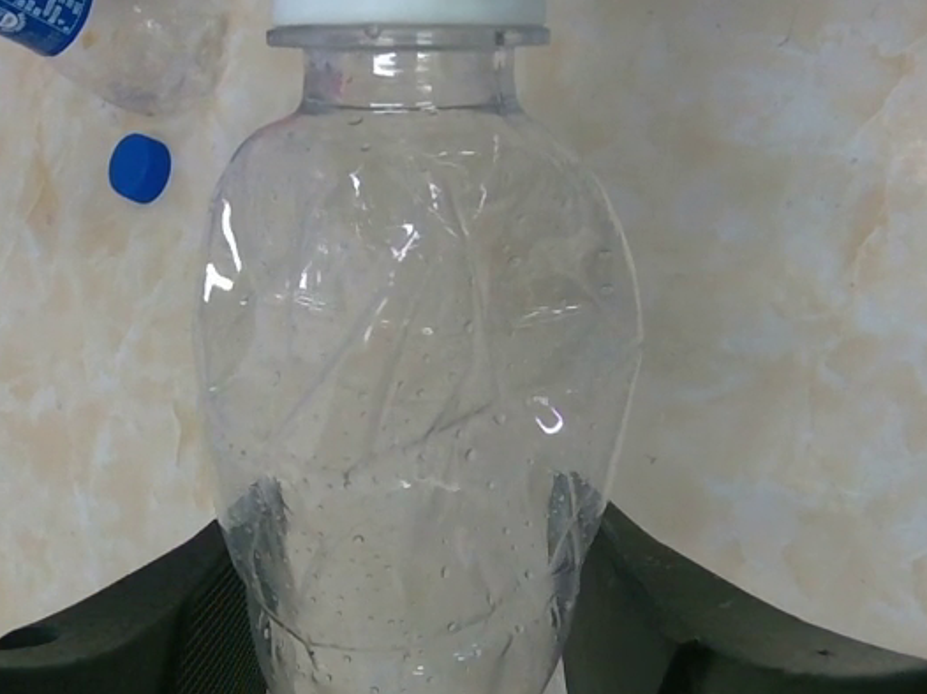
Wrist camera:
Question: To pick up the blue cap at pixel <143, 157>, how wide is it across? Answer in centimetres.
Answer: 3.0 centimetres

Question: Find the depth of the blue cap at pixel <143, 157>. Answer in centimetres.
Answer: 34.3 centimetres

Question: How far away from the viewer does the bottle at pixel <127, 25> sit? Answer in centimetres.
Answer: 29.7 centimetres

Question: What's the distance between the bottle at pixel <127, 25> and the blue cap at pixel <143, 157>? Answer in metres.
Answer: 0.060 metres

